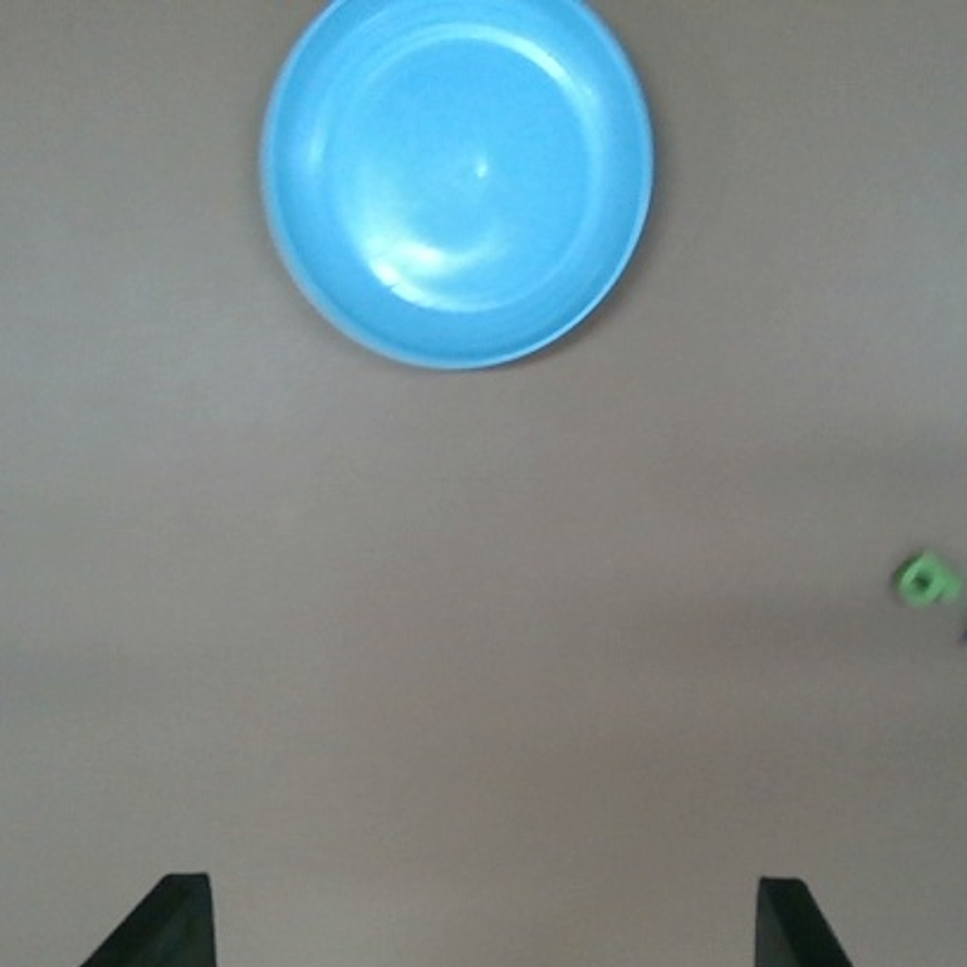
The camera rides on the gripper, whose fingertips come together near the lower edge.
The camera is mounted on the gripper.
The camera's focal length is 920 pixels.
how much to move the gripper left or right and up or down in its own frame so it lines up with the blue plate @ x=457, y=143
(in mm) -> left: 35 millimeters, then up: 265 millimeters
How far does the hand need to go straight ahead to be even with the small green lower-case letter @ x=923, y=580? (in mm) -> 371 millimeters
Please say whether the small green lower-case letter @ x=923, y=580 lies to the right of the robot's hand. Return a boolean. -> true
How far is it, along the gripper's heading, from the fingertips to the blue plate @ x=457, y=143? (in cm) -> 34.6 centimeters
